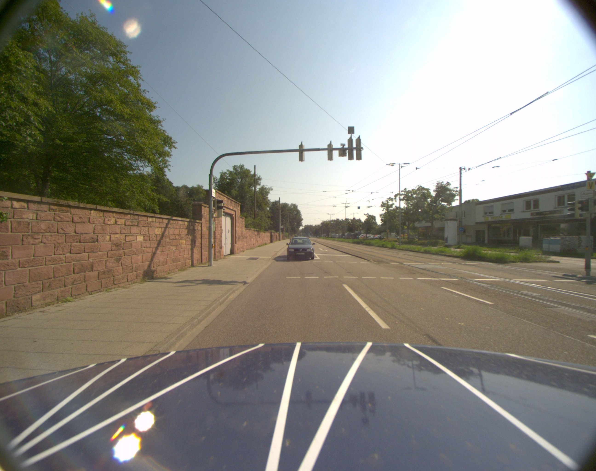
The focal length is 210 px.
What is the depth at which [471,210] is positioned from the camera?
114 feet

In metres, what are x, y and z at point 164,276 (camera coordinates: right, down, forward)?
(-4.77, 1.38, 7.44)

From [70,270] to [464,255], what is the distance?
1878 centimetres

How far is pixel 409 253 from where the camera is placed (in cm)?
1926

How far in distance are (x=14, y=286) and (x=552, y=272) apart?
1739cm

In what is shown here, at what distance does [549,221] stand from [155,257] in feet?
131

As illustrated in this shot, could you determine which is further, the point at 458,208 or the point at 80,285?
the point at 458,208

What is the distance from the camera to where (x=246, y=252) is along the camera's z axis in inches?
701

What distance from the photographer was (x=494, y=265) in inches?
465

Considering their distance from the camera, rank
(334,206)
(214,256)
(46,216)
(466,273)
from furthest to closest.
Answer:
(334,206)
(214,256)
(466,273)
(46,216)

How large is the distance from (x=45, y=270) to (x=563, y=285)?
14241 millimetres

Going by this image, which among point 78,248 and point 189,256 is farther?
point 189,256

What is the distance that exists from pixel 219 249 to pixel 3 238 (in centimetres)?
880

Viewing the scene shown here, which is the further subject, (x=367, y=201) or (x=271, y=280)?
(x=367, y=201)

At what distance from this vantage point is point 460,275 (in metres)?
8.93

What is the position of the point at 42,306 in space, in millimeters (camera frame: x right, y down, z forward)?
(-4775, 1283, 3895)

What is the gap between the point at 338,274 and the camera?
8.79 metres

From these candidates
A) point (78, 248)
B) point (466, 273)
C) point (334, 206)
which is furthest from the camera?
point (334, 206)

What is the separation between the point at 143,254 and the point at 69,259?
2068 mm

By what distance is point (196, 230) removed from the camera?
978 centimetres

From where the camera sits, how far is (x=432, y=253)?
17.6m

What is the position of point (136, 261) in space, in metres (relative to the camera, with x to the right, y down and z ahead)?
(-4.80, 0.70, 6.16)

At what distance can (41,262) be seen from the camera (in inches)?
155
